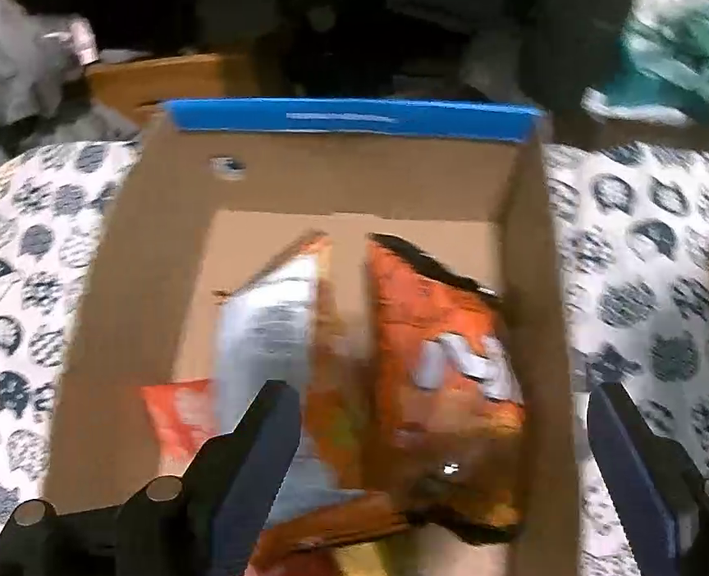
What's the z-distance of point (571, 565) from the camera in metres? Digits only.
0.159
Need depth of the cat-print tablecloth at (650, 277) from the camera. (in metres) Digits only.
0.295
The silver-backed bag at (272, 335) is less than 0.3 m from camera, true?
yes
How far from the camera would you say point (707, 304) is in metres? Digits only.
0.287
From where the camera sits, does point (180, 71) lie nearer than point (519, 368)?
no
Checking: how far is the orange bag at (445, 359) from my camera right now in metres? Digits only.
0.231
